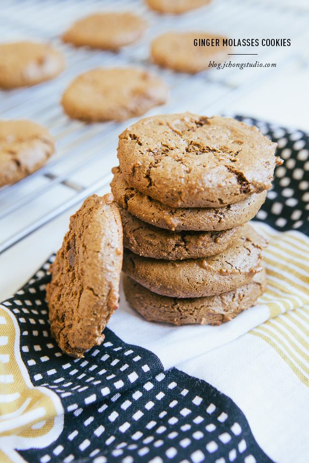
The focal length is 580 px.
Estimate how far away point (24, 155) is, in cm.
33.1
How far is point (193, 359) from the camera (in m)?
0.248
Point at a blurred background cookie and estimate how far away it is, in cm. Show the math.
Position in the image: (113, 94)
Opposite edges: (61, 101), (167, 88)
Apparent size = sqrt((167 - 61)**2 + (101 - 88)**2) = 107 px
Physical size ~ 7.1 cm
Distance = focal length * physical size / apparent size = 580 * 7.1 / 107 = 38.5 cm
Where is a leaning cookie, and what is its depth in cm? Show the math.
Position in the image: (86, 276)
Opposite edges: (72, 356), (103, 196)
Apparent size = sqrt((103 - 72)**2 + (356 - 196)**2) = 163 px
Physical size ~ 6.5 cm
Distance = focal length * physical size / apparent size = 580 * 6.5 / 163 = 23.1 cm
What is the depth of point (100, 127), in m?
0.391
